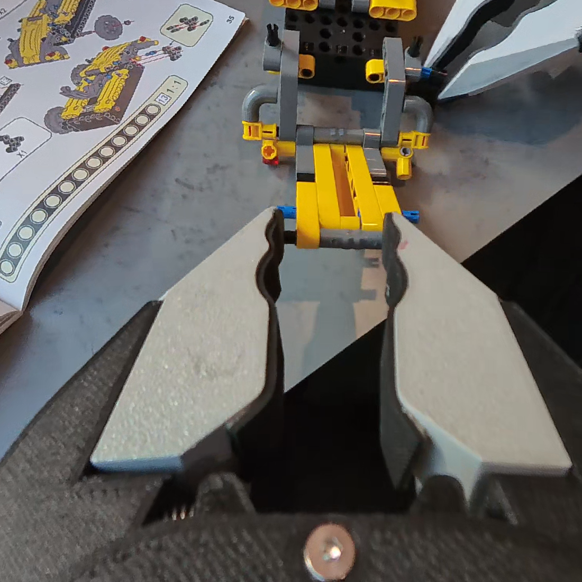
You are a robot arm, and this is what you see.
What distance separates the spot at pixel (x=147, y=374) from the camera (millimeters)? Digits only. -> 82
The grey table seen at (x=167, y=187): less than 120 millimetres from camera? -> No
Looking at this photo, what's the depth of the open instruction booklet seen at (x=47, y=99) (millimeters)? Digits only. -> 206
